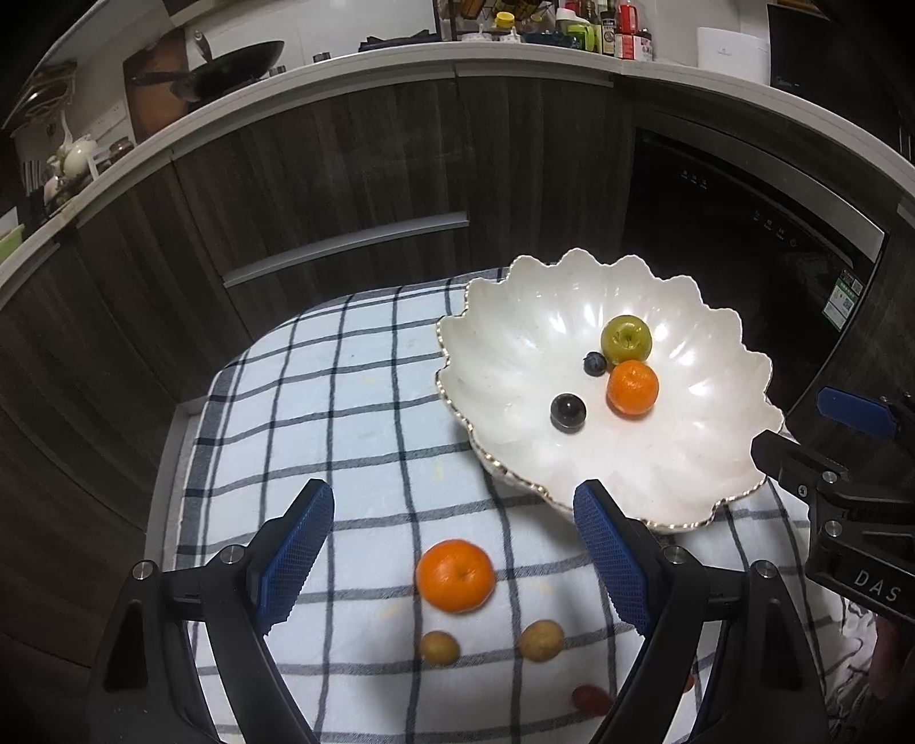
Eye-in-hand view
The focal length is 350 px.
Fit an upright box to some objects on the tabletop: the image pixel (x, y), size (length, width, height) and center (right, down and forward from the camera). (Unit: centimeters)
- small yellow-brown fruit: [438, 648], [2.3, 2.1, 1.9], [-0.9, 16.3, 15.9] cm

